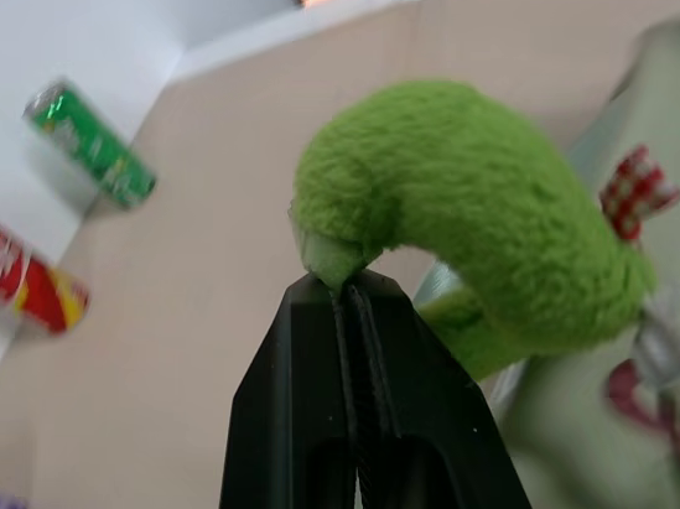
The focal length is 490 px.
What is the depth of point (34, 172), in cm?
55.0
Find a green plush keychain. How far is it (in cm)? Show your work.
Position in the image: (431, 166)
Endpoints: (318, 132), (624, 327)
Size in pixels = sqrt((624 - 318)**2 + (327 - 132)**2) = 363 px
Physical size ~ 5.5 cm
Depth = focal length * physical size / size in pixels = 490 * 5.5 / 363 = 7.4 cm
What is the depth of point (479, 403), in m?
0.063
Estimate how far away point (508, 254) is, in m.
0.067
